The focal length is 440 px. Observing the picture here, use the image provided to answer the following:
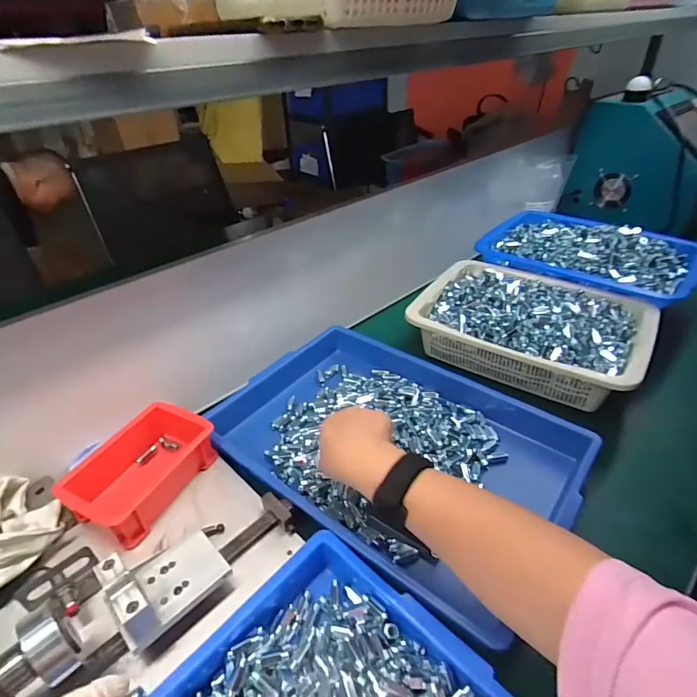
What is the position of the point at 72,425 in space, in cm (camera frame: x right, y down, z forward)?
(-39.9, 11.1, 63.6)

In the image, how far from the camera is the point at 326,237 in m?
0.702

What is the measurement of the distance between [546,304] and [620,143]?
0.662 metres

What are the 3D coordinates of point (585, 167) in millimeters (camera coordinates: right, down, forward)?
(620, -474, 1150)

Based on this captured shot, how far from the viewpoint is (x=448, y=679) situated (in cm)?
34.9

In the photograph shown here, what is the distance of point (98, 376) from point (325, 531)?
0.428 metres

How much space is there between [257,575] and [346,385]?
29.8 cm

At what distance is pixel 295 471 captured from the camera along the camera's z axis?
0.535 metres

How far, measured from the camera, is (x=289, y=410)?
0.637 metres

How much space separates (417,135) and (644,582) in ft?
7.017

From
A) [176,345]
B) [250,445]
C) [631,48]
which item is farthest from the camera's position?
[631,48]

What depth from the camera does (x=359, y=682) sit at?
34.8 centimetres

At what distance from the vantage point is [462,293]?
737mm

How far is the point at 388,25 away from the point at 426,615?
23.28 inches

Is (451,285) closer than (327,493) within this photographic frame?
No

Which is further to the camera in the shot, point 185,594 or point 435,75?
point 435,75

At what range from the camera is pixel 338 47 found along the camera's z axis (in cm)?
47.3

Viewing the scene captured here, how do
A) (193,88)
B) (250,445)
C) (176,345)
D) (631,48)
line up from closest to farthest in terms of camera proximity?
(193,88)
(250,445)
(176,345)
(631,48)

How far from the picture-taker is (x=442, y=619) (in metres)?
0.384

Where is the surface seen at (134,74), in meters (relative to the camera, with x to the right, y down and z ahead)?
(-0.171, -0.218, 0.351)

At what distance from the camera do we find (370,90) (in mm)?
2234

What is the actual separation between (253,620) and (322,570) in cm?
8.3

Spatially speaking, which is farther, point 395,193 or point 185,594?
point 395,193
